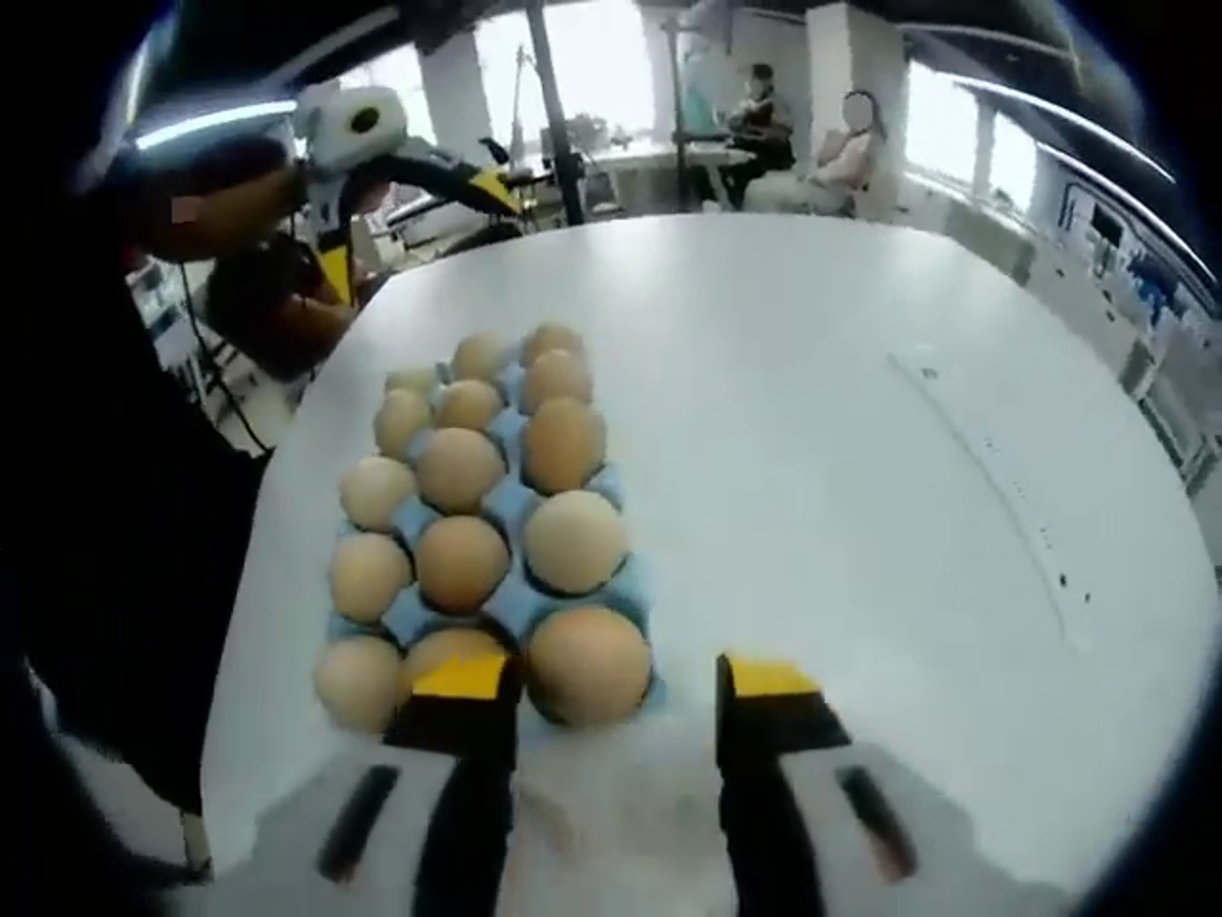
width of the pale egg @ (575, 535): 3.9 cm.
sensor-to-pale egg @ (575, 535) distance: 14.2 cm.
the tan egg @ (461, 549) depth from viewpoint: 13.9 cm.
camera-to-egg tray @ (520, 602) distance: 13.8 cm.
